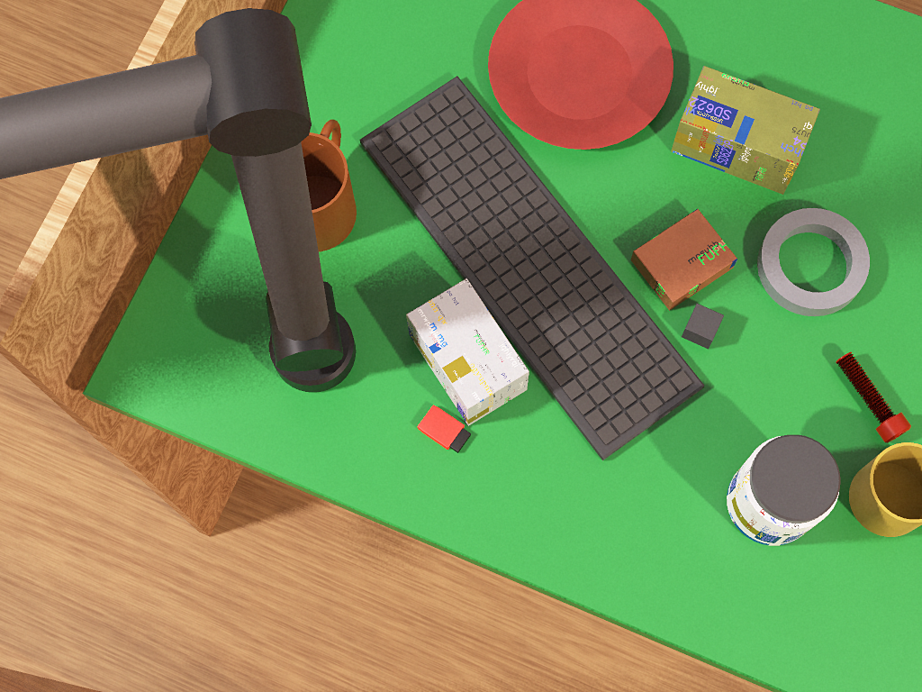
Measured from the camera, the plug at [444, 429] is 1.46 m away.
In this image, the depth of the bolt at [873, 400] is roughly 1.45 m.
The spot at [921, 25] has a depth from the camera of 1.60 m.
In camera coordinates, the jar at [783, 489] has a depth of 1.32 m.
